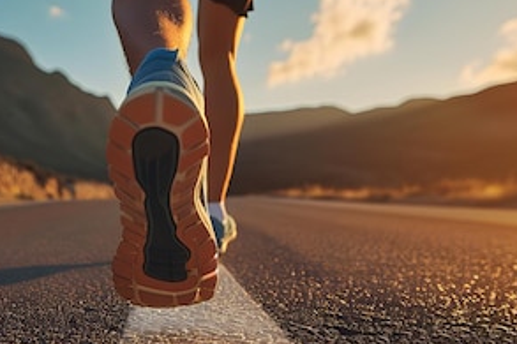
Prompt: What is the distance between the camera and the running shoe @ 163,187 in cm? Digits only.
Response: 72.1

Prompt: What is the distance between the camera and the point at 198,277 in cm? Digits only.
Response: 74.2

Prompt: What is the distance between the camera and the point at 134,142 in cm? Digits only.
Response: 71.5

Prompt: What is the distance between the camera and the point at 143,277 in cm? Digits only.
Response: 73.8

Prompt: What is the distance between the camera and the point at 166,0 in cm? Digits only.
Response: 75.9

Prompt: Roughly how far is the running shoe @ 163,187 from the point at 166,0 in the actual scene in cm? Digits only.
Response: 22.8

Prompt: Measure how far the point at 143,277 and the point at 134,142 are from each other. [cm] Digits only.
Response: 15.5

